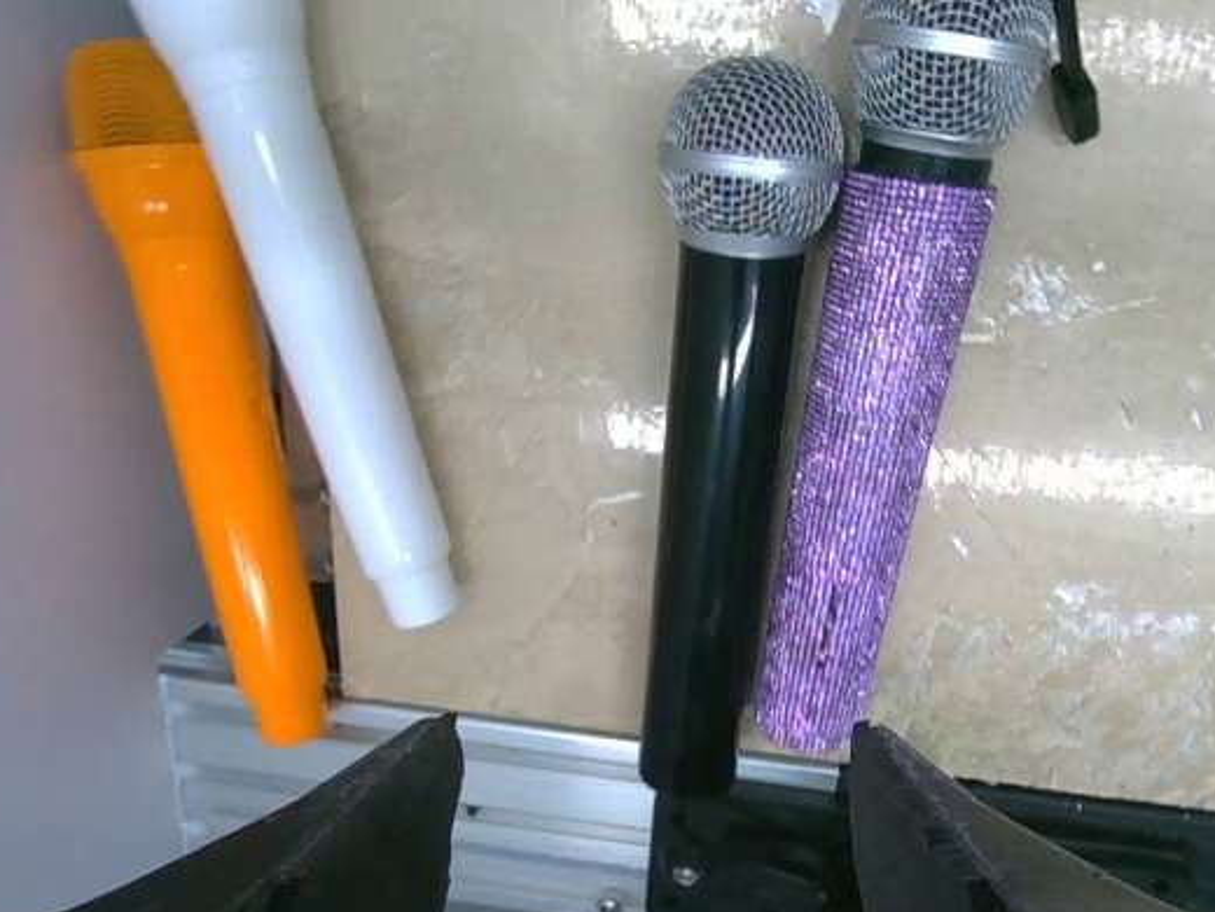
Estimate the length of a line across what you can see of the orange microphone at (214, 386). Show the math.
Actual size ≈ 3.3 cm
Opposite edges: (162, 403), (265, 371)
Apparent size = √((265 − 162)² + (403 − 371)²) = 108 px
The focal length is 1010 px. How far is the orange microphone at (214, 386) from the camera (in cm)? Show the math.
Depth = focal length × actual size ÷ apparent size = 1010 × 3.3 ÷ 108 = 30.9 cm
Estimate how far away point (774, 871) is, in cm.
39.0
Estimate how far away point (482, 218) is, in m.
0.312
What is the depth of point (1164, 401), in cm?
31.2
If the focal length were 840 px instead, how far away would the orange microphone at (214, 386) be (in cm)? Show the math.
Depth = focal length × actual size ÷ apparent size = 840 × 3.3 ÷ 108 = 25.7 cm
